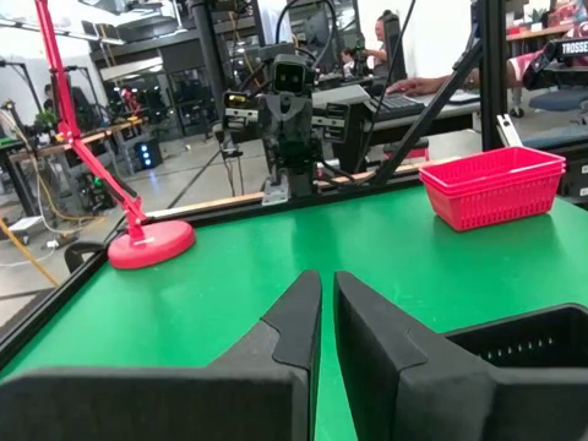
From the viewpoint of this shot, is point (550, 140) under 1 meter away? Answer in JSON.
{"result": true}
What's the depth to point (333, 249) (m)? No need to be exact. Answer in JSON.
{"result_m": 0.56}
Tell me which of point (90, 211) and point (582, 267) is more distant from the lens. Answer in JSON.
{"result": "point (90, 211)"}
What's the additional depth of point (75, 125) compared with point (566, 208) (m)? No need to be exact. Answer in JSON.
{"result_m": 0.18}
Checking: how far is point (12, 202) from my camera right now (m)? No need to be exact. Answer in JSON.
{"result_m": 4.74}
